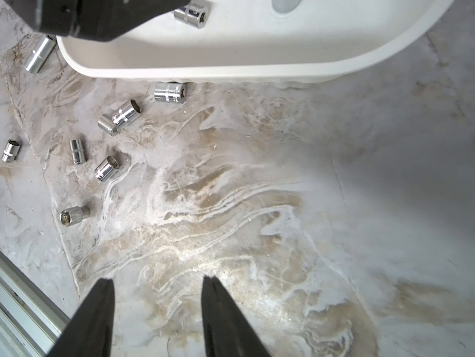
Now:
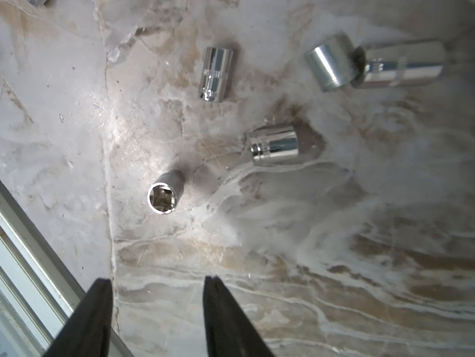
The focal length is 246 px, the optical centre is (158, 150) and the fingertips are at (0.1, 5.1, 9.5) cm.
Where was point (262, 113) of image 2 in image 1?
[104, 157]
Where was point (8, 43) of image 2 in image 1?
[5, 185]
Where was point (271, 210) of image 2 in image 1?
[127, 201]
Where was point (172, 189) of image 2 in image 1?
[78, 214]
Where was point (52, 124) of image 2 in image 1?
[29, 214]
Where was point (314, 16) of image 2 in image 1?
[102, 110]
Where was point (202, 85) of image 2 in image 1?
[75, 158]
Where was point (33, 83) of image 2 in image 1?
[18, 198]
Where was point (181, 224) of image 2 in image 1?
[96, 236]
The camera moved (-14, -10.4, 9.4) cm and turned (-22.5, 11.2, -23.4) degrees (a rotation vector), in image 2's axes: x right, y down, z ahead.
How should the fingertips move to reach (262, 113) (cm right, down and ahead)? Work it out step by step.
Match in image 1: (104, 157)
Lens distortion: small
Corrected for the turn = (104, 157) rotated by (22.5, -11.2, 23.4) degrees = (68, 18)
Parallax in x = 68 - 262 = -194 px
Pixels from centre = 68 - 158 = -90 px
Depth = (focal length * move right - pixels from centre * move ahead) / parallax = (246 * (-14) - (-90) * 9.4) / (-194) = (-3444 - (-846)) / (-194) = -2598 / (-194) = 13.4 cm
Right of the camera = (x - centre x) * depth / focal length = (262 - 158) * 13.4 / 246 = 5.7 cm
Down from the camera = (y - centre y) * depth / focal length = (113 - 150) * 13.4 / 246 = -2.0 cm
Offset = (right, down, depth) - fingertips = (5.7, -2.0, 13.4) - (0.1, 5.1, 9.5) = (5.6, -7.1, 3.9) cm
If I closed now, would that point be between the fingertips? no
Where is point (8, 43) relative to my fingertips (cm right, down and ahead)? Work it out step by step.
Match in image 1: (5, 185)
Lens distortion: small
Corrected for the turn = (5, 185) rotated by (22.5, -11.2, 23.4) degrees = (-68, -7)
Parallax in x = -68 - 8 = -76 px
Pixels from centre = -68 - 158 = -226 px
Depth = (focal length * move right - pixels from centre * move ahead) / parallax = (246 * (-14) - (-226) * 9.4) / (-76) = (-3444 - (-2124.4)) / (-76) = -1319.6 / (-76) = 17.4 cm
Right of the camera: about -10.6 cm
Down from the camera: about -7.0 cm
Offset = (right, down, depth) - fingertips = (-10.6, -7.0, 17.4) - (0.1, 5.1, 9.5) = (-10.7, -12.1, 7.9) cm
If I closed now, would that point be between the fingertips? no
